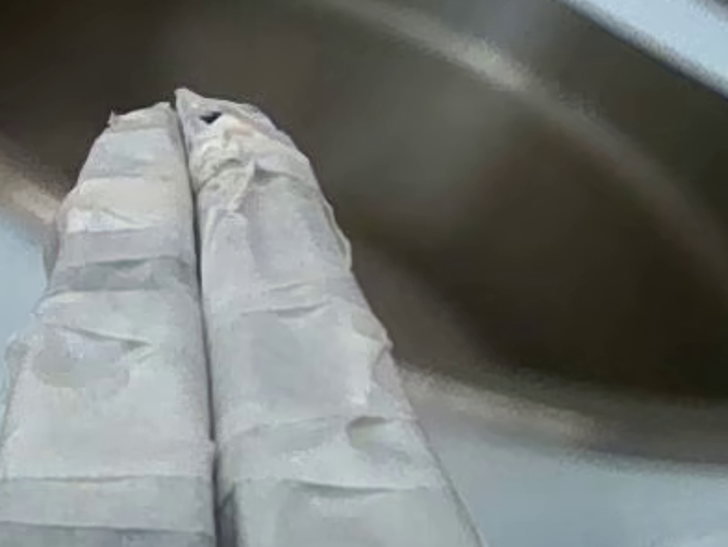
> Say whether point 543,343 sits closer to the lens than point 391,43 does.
Yes.
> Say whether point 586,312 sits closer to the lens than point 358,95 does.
Yes.
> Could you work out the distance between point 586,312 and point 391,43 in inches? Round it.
About 5 inches.
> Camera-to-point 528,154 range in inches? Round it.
About 17 inches.
